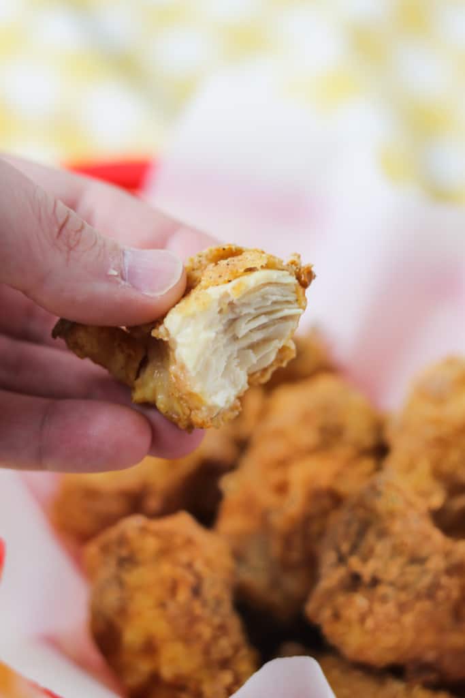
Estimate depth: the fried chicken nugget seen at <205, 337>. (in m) 0.235 m
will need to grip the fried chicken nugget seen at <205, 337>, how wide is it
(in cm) 3.2 cm
